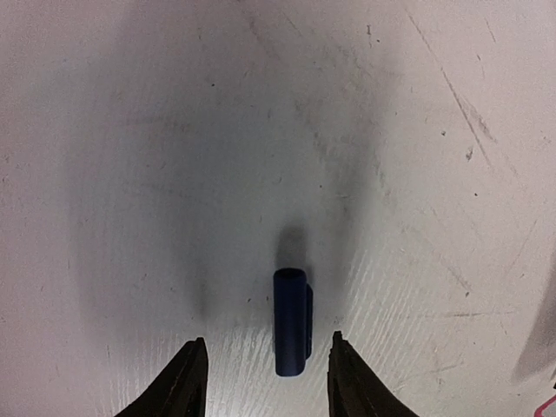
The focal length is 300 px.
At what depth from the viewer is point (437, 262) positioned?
4.41 inches

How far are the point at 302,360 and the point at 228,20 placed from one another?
127 mm

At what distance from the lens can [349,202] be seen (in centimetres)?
10.4

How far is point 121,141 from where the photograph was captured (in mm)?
92

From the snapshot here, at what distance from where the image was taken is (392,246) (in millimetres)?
108

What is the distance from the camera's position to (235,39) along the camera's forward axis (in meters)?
0.090

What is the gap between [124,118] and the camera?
9.1 cm

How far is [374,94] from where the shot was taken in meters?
0.097

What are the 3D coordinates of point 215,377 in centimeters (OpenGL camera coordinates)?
(-2.4, -7.6, -11.2)

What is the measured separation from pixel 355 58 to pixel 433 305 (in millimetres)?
110

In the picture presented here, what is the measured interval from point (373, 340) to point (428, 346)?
0.035 meters

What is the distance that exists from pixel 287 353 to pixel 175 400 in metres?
0.052

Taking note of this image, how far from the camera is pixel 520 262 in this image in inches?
4.69

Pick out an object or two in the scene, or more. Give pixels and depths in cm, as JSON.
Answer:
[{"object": "blue cap", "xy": [291, 322], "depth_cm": 10.0}]

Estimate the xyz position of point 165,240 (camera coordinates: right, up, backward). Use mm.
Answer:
(-37, -13, -100)
